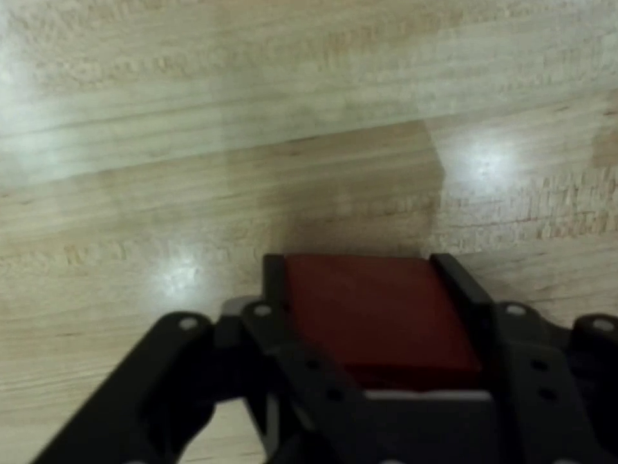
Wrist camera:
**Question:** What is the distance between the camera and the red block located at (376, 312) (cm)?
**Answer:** 13.9 centimeters

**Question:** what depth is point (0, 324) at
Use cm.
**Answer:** 17.8 centimeters

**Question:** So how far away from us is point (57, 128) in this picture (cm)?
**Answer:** 14.7 centimeters

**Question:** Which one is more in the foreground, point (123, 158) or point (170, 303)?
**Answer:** point (123, 158)

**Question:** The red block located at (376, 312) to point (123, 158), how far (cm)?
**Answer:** 9.5 centimeters

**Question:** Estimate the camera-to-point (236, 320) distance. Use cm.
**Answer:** 12.3 centimeters

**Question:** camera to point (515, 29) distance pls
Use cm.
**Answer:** 14.5 centimeters

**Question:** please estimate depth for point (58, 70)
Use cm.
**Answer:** 13.9 centimeters

